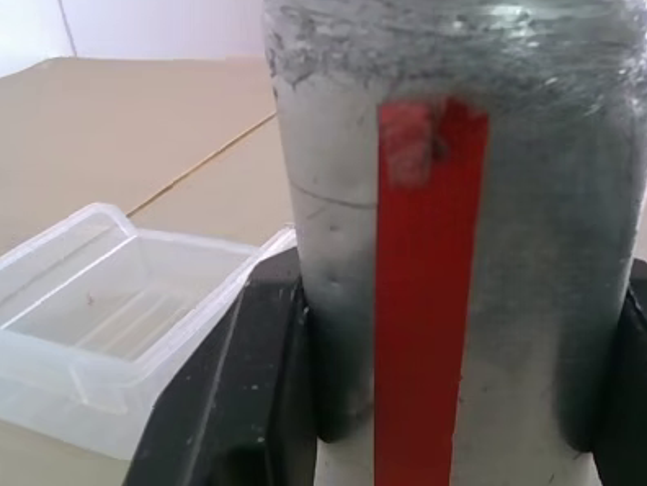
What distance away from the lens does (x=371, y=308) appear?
0.07 meters

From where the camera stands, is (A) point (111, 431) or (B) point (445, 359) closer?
(B) point (445, 359)

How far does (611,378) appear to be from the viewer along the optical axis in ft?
0.25

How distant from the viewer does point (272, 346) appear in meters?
0.07

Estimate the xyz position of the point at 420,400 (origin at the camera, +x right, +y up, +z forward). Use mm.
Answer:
(10, -17, 69)

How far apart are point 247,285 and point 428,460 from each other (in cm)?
3.0

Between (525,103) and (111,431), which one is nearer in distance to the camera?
(525,103)

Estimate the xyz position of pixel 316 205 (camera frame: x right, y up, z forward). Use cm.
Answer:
(-0.1, 0.4, 6.8)

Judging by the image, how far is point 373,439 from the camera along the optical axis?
8.0cm

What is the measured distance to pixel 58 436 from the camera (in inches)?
8.52

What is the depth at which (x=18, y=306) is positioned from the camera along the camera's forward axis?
245mm

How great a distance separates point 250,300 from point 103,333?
20.6 centimetres

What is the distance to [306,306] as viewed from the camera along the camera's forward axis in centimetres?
8.0

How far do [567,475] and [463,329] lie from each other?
33mm

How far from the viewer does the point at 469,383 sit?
0.225ft

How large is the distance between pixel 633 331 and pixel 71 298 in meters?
0.24

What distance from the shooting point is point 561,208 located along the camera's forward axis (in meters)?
0.06

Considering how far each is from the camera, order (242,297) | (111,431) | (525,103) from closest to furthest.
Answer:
(525,103), (242,297), (111,431)

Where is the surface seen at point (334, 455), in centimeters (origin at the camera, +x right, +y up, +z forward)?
(0.2, -2.9, 8.8)

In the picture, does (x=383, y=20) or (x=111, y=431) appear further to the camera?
(x=111, y=431)

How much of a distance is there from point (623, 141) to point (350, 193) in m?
0.03

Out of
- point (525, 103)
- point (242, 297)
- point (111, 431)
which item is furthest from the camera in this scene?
point (111, 431)
